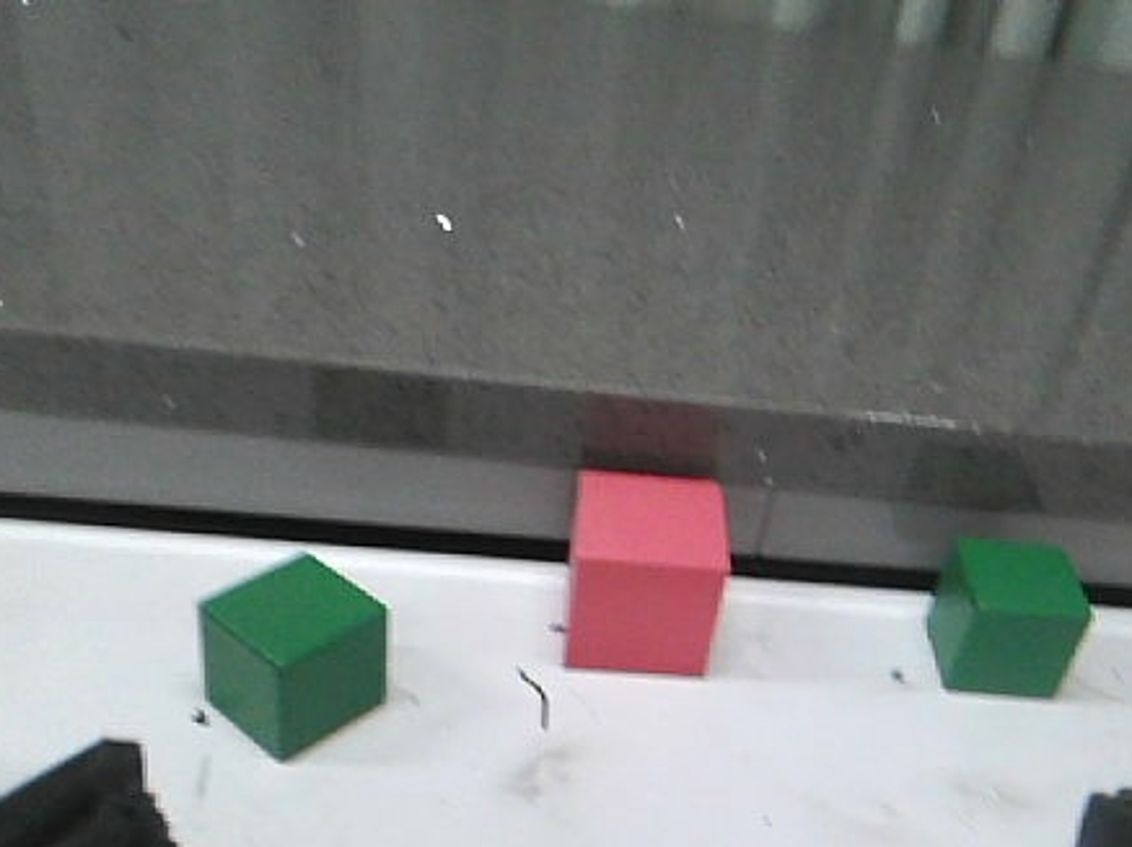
If someone pokes the left side of the green cube seen at x=294, y=641 from the camera's perspective, does it slide farther or closer with respect to the pink cube seen at x=651, y=532? -> closer
If this photo were rotated 360 degrees, which side would the green cube seen at x=294, y=641 be on, right or left? -> left
